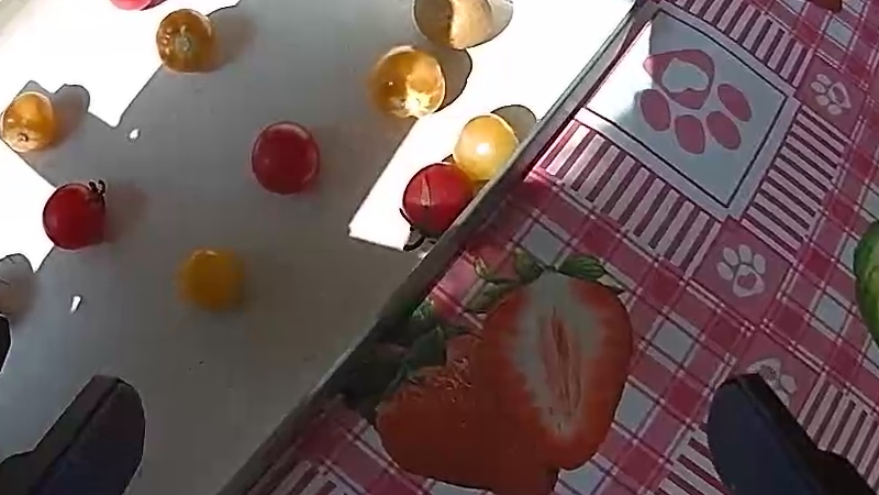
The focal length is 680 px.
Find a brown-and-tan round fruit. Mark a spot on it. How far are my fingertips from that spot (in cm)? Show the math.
Where the fingertips would meet: pixel (429, 377), depth ≈ 12.9 cm
Brown-and-tan round fruit: pixel (449, 12), depth ≈ 23.2 cm
Forward = object depth - fingertip depth = 23.2 - 12.9 = 10.3 cm
Right of the fingertips ≈ 0.8 cm
Down from the fingertips ≈ -9.9 cm
Total distance = √(forward² + right² + down²) = √(10.3² + 0.8² + (-9.9)²) = 14.3 cm
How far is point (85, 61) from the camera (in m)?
0.24
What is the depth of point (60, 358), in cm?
19.7
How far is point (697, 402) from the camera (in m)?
0.20
